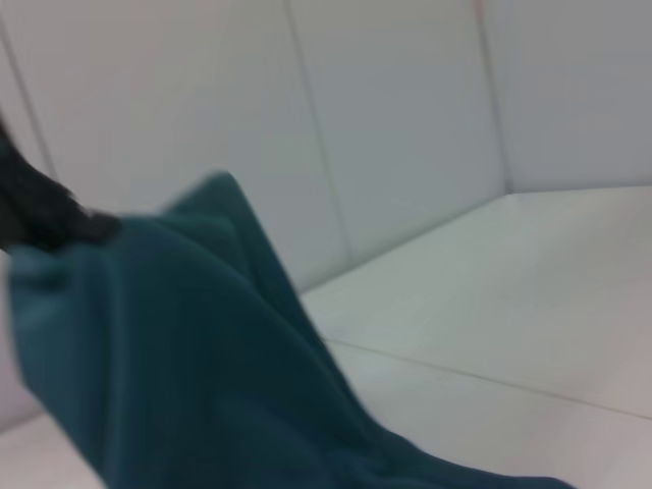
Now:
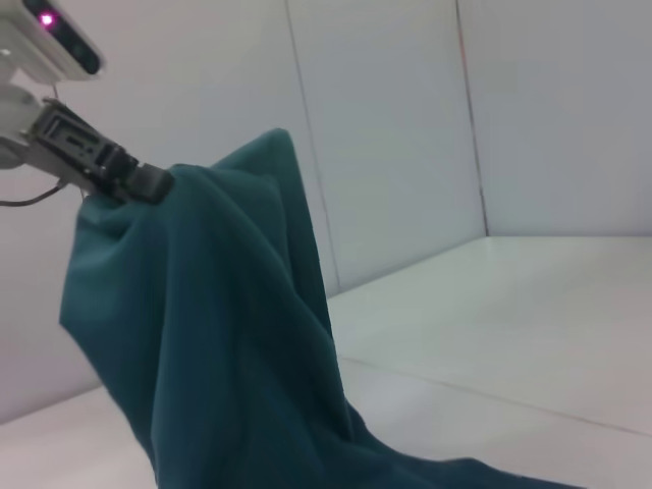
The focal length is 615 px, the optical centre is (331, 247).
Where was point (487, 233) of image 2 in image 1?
[509, 189]
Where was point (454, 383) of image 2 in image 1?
[493, 376]
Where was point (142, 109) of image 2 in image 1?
[112, 78]
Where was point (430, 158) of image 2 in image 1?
[441, 112]
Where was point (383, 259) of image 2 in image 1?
[396, 227]
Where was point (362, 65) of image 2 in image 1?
[359, 12]
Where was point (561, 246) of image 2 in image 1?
[593, 200]
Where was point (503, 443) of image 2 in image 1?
[564, 458]
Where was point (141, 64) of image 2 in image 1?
[106, 26]
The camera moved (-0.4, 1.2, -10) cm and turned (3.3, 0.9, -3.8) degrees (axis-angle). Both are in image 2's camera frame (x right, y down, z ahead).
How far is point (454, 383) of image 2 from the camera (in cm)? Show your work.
In image 1: (493, 376)
Lens distortion: small
With the camera's turn undone = (493, 376) rotated by (-3.3, -0.9, 3.8) degrees = (475, 423)
Parallax in y = 423 - 383 = 40 px
Pixels from centre = 423 - 247 = 176 px
Depth = (focal length * move down - pixels from centre * move ahead) / parallax = (615 * 1.2 - 176 * (-10)) / 40 = (738 - (-1760)) / 40 = 2498 / 40 = 62.5 cm
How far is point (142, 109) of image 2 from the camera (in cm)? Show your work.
In image 1: (112, 78)
Lens distortion: small
With the camera's turn undone = (112, 78) rotated by (-3.3, -0.9, 3.8) degrees = (115, 100)
Parallax in x = 115 - 142 = -27 px
Pixels from centre = 115 - 331 = -216 px
Depth = (focal length * move right - pixels from centre * move ahead) / parallax = (615 * (-0.4) - (-216) * (-10)) / (-27) = (-246 - 2160) / (-27) = -2406 / (-27) = 89.1 cm
